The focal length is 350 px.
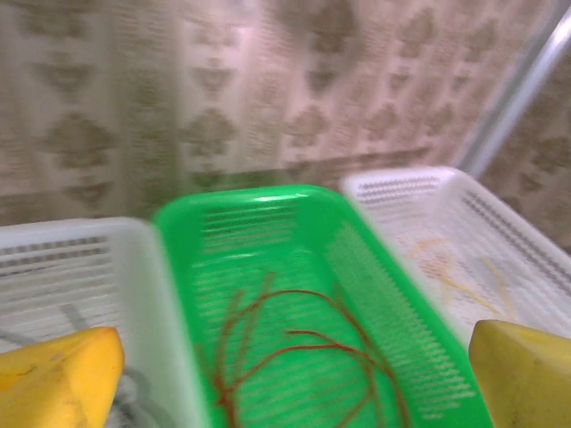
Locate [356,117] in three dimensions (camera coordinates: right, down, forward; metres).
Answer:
(0.102, -0.147, 0.522)

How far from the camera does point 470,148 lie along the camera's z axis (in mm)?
718

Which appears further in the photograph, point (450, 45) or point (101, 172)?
point (450, 45)

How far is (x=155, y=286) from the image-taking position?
0.318 m

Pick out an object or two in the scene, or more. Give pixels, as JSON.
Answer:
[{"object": "red cables", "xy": [294, 349]}]

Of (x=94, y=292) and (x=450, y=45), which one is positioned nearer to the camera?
(x=94, y=292)

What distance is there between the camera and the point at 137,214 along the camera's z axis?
454 millimetres

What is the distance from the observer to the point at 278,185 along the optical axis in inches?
21.26

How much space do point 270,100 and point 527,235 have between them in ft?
1.389

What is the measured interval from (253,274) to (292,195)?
0.119 metres

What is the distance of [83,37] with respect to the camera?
0.304 metres

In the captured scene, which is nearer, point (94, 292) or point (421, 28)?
point (94, 292)

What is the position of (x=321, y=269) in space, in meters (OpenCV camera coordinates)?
(0.048, 0.079, 0.501)

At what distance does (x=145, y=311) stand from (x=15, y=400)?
11.70 inches

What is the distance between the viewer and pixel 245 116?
43.3 cm

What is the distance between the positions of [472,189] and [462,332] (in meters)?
0.313

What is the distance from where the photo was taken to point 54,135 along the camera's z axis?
346 millimetres

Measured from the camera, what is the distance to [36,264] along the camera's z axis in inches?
13.58
